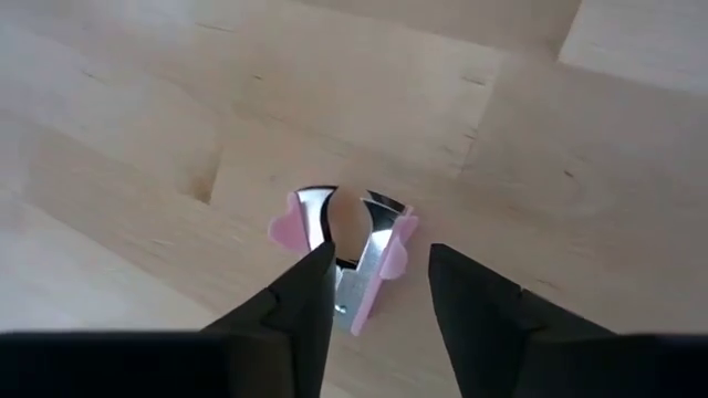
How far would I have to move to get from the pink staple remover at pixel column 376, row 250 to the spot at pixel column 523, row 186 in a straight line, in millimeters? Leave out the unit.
53
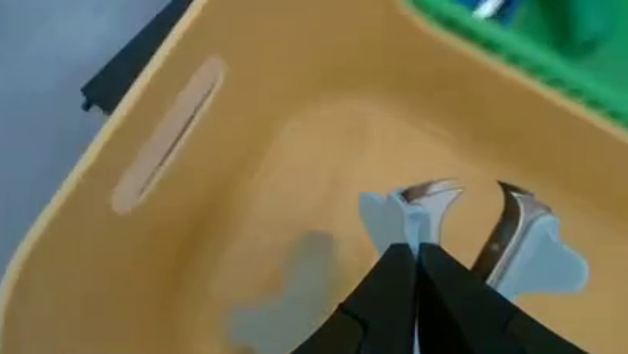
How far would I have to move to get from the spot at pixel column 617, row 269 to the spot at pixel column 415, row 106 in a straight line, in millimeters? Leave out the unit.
95
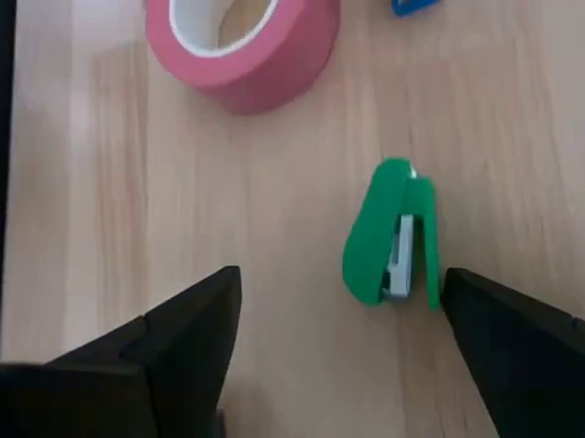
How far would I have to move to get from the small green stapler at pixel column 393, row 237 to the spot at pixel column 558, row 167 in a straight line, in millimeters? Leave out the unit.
42
